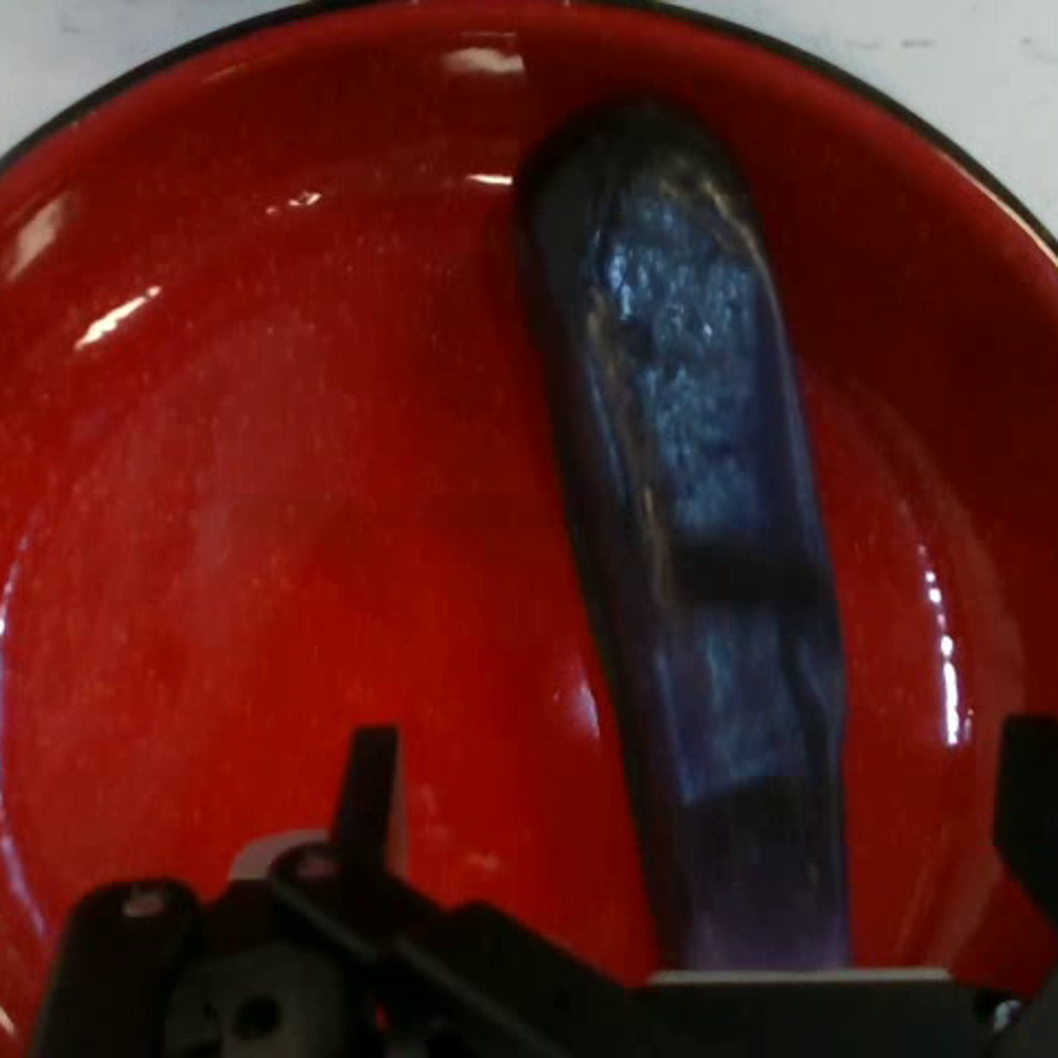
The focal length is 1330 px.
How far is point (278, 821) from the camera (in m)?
0.24
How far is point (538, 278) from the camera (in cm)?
23.5
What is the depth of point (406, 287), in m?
0.25
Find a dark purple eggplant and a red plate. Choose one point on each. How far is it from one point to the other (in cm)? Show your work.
Dark purple eggplant: at (691, 483), depth ≈ 22.6 cm
Red plate: at (181, 552), depth ≈ 24.9 cm
Difference across the image ≈ 9.2 cm
Depth difference = 24.9 − 22.6 = 2.3 cm
Distance = √(difference across the image² + depth difference²) = √(9.2² + 2.3²) = 9.5 cm
